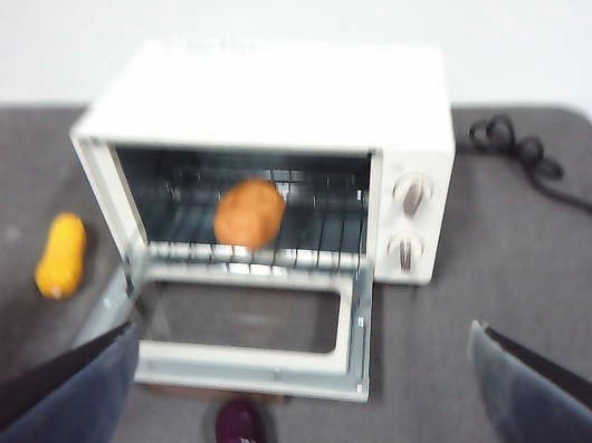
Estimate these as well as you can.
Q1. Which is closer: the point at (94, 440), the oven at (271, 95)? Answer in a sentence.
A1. Between the oven at (271, 95) and the point at (94, 440), the nearer to the camera turns out to be the point at (94, 440).

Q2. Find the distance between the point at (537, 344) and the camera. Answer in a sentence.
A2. The range from the camera to the point at (537, 344) is 52.3 centimeters.

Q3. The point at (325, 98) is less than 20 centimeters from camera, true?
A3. No

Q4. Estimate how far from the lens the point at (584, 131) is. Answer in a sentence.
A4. The range from the camera to the point at (584, 131) is 82.3 centimeters.

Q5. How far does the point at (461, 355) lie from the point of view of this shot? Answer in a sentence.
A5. Looking through the camera, the point at (461, 355) is about 51.7 centimeters away.

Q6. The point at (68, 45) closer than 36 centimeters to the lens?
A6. No

